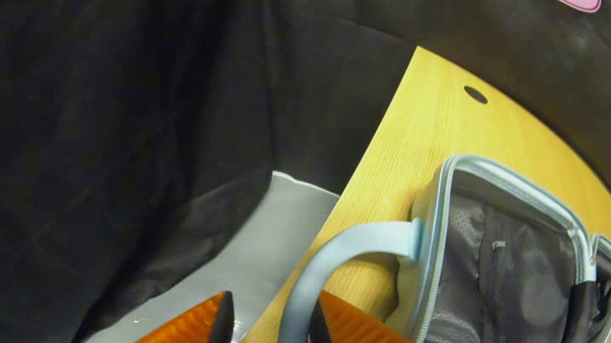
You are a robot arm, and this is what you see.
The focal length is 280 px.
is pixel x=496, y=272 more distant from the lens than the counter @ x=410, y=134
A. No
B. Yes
A. No
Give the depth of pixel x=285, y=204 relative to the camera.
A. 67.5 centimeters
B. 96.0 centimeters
B. 96.0 centimeters
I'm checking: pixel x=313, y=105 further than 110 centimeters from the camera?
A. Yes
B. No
B. No
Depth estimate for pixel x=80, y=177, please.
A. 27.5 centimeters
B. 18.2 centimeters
A. 27.5 centimeters
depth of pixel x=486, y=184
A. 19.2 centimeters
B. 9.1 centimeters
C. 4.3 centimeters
A. 19.2 centimeters
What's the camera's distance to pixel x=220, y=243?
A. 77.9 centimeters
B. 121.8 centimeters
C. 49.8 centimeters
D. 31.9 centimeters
A. 77.9 centimeters
